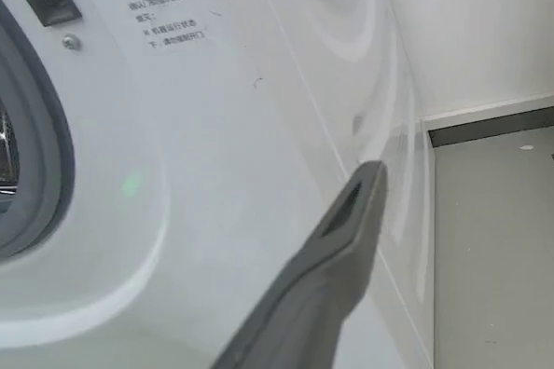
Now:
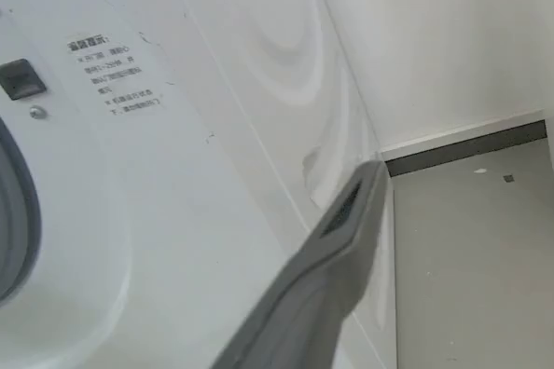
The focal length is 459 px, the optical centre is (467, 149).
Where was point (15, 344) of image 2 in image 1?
[47, 292]
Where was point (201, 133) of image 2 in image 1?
[249, 76]
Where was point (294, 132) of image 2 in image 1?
[344, 89]
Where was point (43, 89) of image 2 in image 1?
[77, 16]
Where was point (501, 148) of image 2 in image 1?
[553, 125]
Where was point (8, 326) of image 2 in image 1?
[40, 273]
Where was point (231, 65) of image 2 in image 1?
[284, 5]
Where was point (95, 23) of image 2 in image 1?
out of view
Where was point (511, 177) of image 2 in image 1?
out of view
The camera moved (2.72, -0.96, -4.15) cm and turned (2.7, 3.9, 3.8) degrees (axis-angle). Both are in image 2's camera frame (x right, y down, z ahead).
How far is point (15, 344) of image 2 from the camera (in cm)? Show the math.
Match in image 1: (47, 292)
Lens distortion: too large to triangulate
Estimated depth ≈ 37.8 cm
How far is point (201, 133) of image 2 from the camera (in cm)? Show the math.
Match in image 1: (249, 76)
Lens distortion: small
Corrected for the turn = (249, 76) rotated by (-2.7, -3.9, -3.8) degrees = (207, 112)
Parallax in y = 112 − 133 = -21 px
Pixels from centre = 112 − 149 = -37 px
Depth = (focal length × move down − pixels from centre × move ahead) ÷ parallax = (459 × (-0.96) − (-37) × (-4.15)) ÷ (-21) = (-440.64 − 153.55) ÷ (-21) = -594.19 ÷ (-21) = 28.3 cm
